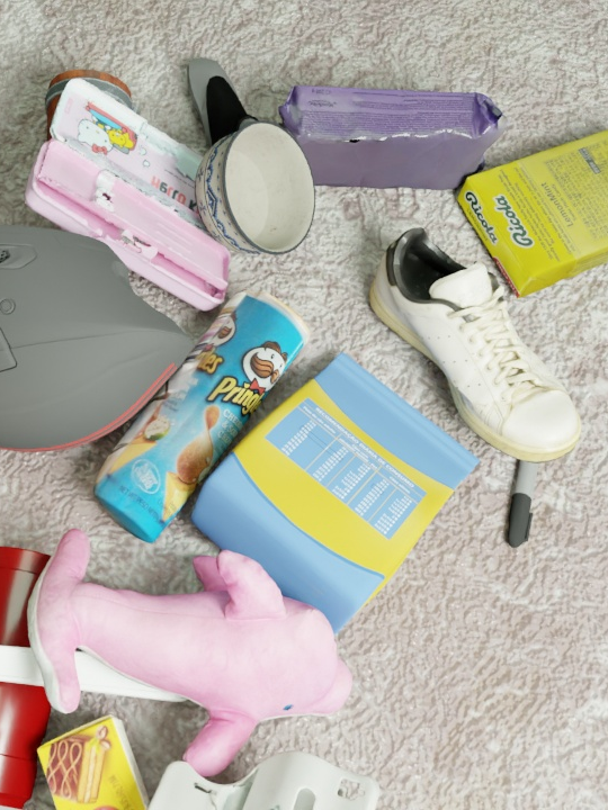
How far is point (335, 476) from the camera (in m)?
0.800
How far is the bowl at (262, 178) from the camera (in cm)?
91.4
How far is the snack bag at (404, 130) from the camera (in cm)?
95.8
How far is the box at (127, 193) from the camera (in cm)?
91.6
